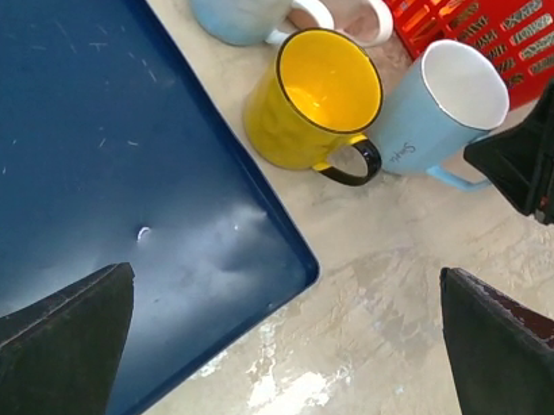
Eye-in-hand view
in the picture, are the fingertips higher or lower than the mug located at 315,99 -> Lower
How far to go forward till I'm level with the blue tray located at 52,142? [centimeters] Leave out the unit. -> 19
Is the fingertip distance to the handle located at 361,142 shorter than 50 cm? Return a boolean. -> True
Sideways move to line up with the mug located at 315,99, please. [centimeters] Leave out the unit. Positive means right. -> 1
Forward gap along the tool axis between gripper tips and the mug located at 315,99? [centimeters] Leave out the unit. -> 28
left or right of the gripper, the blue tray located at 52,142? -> left
